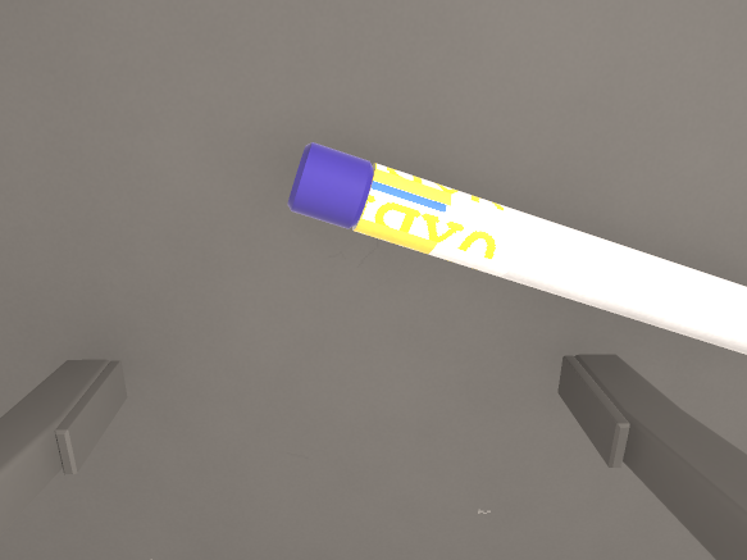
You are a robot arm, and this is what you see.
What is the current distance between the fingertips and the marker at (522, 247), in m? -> Looks like 0.045 m.
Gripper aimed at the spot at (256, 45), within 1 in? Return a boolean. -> False
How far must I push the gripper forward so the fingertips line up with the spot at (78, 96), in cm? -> Something like 0.5 cm.
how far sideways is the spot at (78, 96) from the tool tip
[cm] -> From here, 4.8 cm to the left.
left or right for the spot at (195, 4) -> Left, judging by the image.
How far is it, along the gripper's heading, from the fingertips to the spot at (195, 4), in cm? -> 0.6 cm forward.
